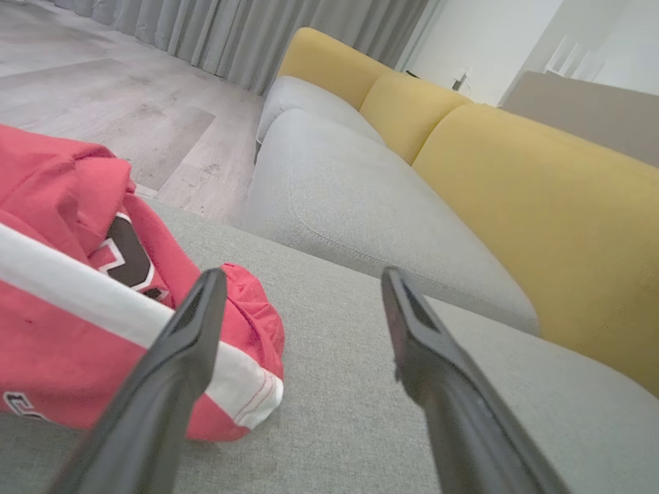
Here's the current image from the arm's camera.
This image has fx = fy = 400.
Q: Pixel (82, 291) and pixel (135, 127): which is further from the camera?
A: Pixel (135, 127)
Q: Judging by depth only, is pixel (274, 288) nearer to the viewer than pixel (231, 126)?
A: Yes
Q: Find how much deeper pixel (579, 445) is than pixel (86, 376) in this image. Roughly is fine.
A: Roughly 22 cm
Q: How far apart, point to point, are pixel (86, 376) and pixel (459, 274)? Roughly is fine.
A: Roughly 67 cm
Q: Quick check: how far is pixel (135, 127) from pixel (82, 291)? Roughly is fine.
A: Roughly 164 cm
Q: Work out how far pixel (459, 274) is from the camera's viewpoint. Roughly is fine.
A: Roughly 73 cm
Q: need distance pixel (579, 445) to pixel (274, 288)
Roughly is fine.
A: Roughly 30 cm
